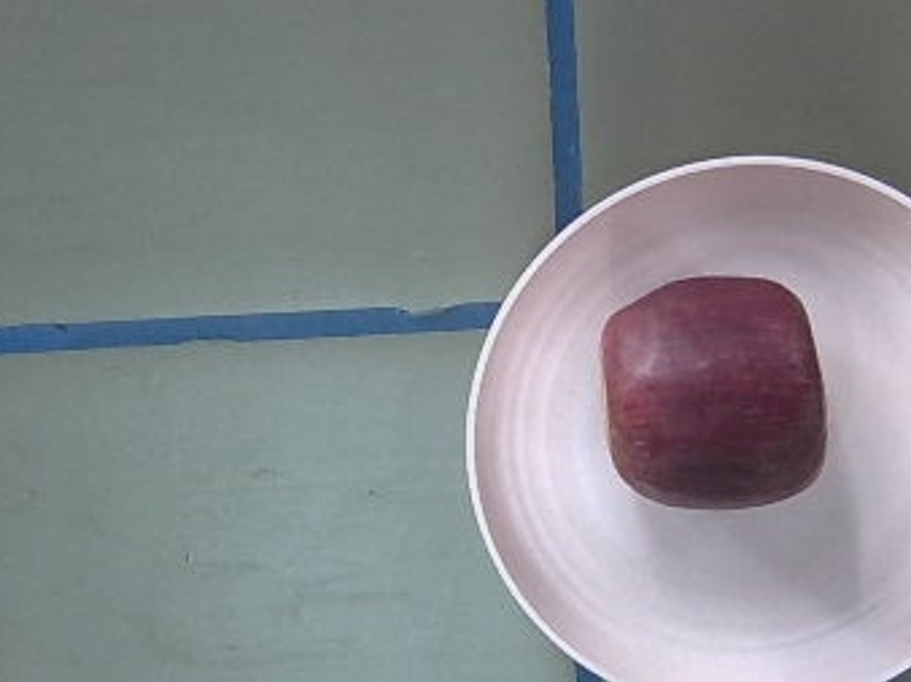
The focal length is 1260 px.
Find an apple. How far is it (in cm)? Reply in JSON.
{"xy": [712, 394], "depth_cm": 37.6}
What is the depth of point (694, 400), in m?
0.38
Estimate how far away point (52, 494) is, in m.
0.48
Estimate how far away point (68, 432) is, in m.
0.47
